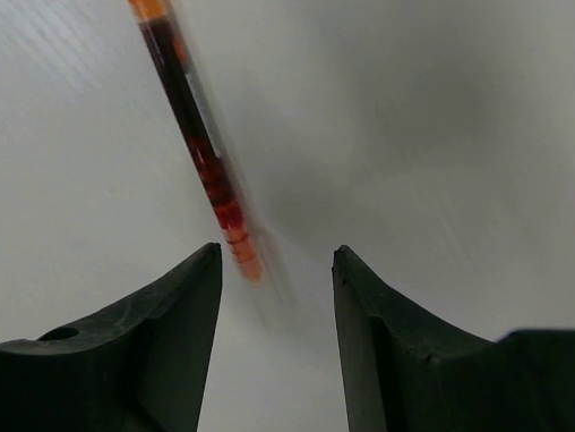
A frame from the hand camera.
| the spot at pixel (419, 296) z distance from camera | 7.6 inches |
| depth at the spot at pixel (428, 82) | 5.5 inches |
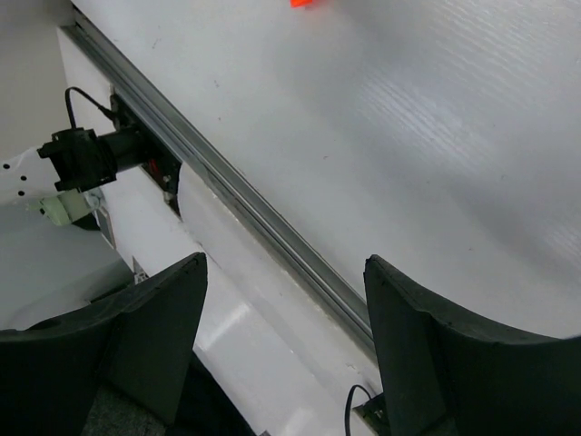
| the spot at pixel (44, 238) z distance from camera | 111.0 inches |
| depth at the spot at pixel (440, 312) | 3.4 inches |
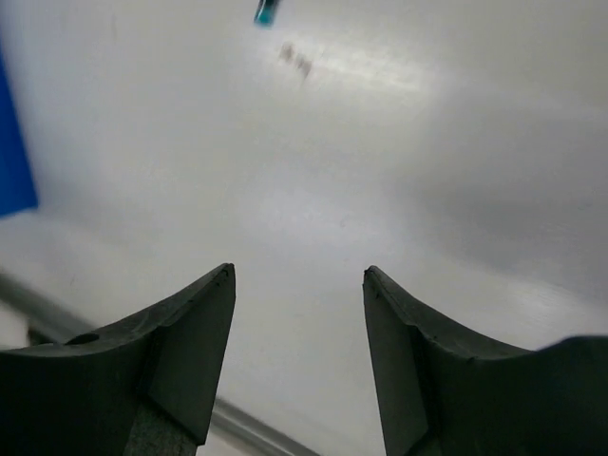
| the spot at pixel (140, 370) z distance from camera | 2.7 inches |
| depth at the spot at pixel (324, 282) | 12.6 inches |
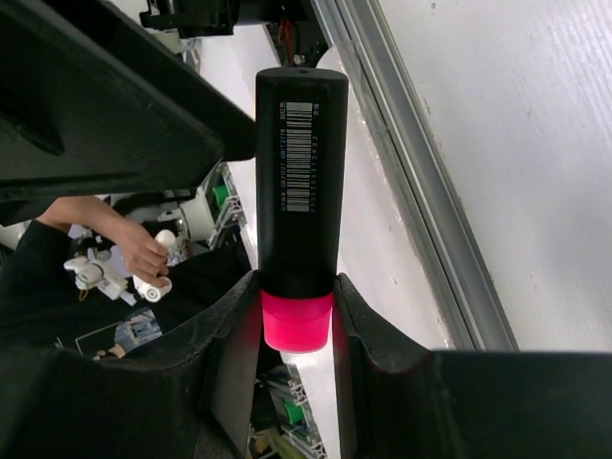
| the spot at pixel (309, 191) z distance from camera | 4.4 inches |
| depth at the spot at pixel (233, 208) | 33.7 inches |
